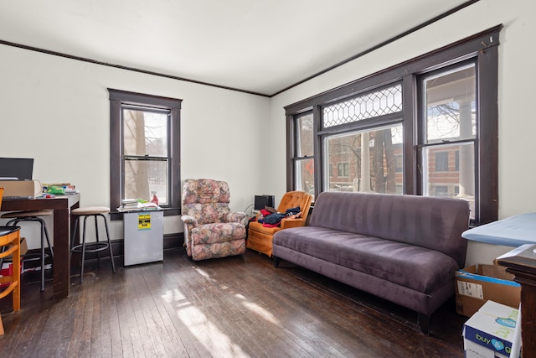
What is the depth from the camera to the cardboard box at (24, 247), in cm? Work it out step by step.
Opposite edges: (24, 237), (24, 255)
Physical size across the line of sight ~ 21.0 cm
Apparent size = 255 - 237 = 18 px
Focal length ~ 270 px
Distance = focal length * physical size / apparent size = 270 * 21.0 / 18 = 315.0 cm
